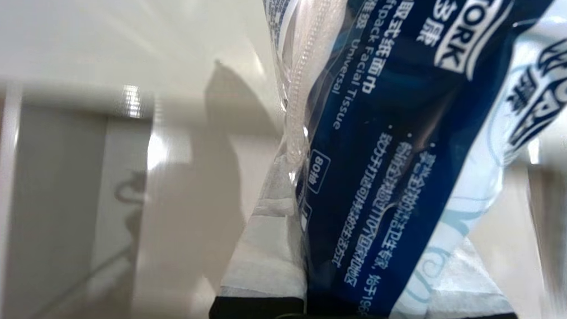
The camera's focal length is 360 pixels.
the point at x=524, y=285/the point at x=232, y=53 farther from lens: the point at x=524, y=285
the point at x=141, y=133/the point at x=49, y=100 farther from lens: the point at x=141, y=133
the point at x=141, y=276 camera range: 534 millimetres
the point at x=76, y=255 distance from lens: 492 millimetres
